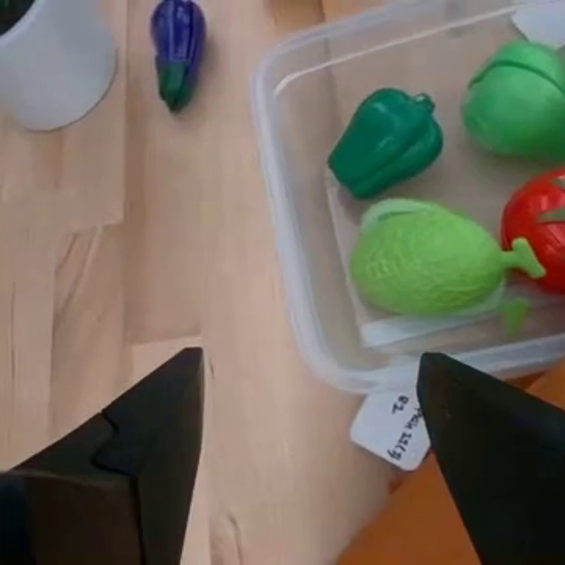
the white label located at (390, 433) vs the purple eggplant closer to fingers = the white label
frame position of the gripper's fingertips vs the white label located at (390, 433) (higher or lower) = higher
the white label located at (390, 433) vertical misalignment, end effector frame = down: 85mm
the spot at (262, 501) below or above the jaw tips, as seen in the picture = below
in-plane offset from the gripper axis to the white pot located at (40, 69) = left: 144mm, then up: 72mm
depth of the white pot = 309mm
